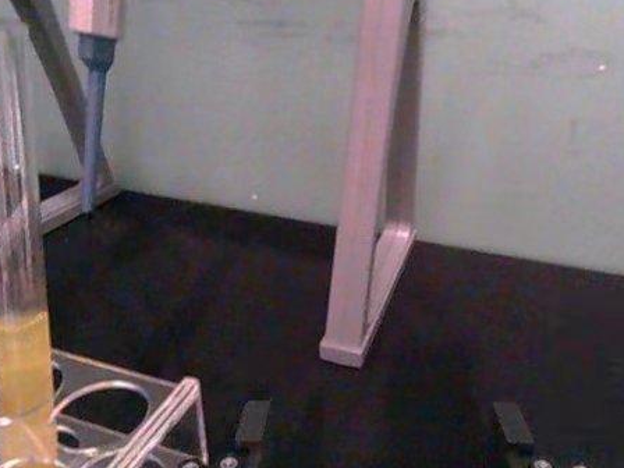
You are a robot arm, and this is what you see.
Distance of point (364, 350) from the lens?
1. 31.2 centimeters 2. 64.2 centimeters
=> 1. 31.2 centimeters
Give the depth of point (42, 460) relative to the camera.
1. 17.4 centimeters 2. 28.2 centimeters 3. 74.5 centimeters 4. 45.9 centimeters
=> 1. 17.4 centimeters
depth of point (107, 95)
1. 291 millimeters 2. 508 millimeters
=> 2. 508 millimeters
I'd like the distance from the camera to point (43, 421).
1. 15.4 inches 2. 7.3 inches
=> 2. 7.3 inches
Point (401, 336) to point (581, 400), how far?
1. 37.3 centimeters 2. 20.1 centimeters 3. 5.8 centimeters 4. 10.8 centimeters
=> 4. 10.8 centimeters
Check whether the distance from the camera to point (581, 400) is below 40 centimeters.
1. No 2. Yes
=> 2. Yes
